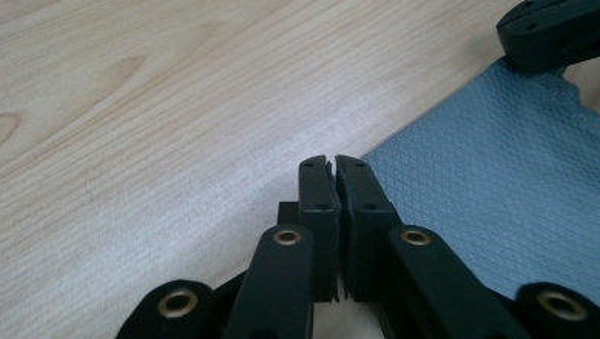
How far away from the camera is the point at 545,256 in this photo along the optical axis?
0.094 m

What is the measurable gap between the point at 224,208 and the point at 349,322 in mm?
54

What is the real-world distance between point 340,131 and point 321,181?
0.048 m

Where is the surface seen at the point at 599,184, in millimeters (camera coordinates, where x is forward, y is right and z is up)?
(114, 102, -5)

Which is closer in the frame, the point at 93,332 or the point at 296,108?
the point at 93,332

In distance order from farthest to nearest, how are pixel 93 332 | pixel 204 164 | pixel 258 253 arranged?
pixel 204 164
pixel 93 332
pixel 258 253

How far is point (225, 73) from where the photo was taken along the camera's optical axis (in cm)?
14.0

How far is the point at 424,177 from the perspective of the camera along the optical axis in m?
0.105

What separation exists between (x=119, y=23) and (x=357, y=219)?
0.141 m

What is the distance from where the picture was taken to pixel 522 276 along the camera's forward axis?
0.301 ft

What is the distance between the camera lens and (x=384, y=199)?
7.8cm

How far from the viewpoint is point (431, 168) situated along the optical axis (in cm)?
10.7

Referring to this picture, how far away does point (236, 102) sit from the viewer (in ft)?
0.439

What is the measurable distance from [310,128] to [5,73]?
0.125 metres

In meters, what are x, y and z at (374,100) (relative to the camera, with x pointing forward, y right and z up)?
(0.138, 0.031, 0.028)

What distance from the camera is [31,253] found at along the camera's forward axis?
105mm

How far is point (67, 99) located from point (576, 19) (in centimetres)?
18.6

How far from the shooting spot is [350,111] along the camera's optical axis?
0.135 metres

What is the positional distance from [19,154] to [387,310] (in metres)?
0.133

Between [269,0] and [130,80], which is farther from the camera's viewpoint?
[269,0]

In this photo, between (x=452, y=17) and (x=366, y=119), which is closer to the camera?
(x=366, y=119)

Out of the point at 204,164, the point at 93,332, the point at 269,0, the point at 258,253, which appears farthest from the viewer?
the point at 269,0

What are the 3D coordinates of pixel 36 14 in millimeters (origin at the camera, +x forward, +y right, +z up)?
(147, -118, 69)
